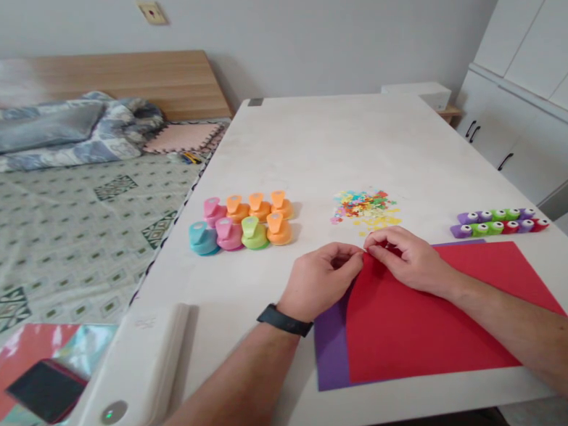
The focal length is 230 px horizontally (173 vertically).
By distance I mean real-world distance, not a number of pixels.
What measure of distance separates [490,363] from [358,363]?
0.16m

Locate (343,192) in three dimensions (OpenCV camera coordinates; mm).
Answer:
(126, -58, 478)

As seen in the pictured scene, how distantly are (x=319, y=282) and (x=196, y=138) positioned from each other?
4.480 feet

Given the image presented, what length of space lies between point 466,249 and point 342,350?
0.27 metres

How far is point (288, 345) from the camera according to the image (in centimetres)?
23.3

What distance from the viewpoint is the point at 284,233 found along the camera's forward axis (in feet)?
1.31

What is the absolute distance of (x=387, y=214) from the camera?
0.40 meters

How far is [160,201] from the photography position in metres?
1.13

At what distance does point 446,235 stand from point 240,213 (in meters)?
0.38

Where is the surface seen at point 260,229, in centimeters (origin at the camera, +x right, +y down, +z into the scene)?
(-3.5, 3.7, 41.2)

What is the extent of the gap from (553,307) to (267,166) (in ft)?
2.14

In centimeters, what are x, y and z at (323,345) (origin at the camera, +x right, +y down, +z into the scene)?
(4.7, 21.9, 27.2)

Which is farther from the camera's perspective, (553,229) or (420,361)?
(553,229)

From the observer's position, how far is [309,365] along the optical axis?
0.26 metres

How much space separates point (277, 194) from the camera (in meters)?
0.45

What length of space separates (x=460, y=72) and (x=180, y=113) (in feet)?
5.75

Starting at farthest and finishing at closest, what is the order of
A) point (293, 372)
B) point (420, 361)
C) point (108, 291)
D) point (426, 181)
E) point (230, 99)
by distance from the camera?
point (230, 99) → point (108, 291) → point (426, 181) → point (293, 372) → point (420, 361)

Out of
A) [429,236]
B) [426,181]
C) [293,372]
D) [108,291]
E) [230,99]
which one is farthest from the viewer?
[230,99]

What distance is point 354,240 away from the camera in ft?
1.25

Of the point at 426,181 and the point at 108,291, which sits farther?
the point at 108,291

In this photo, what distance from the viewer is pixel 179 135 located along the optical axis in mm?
1451

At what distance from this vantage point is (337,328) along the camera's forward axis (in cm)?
28.0
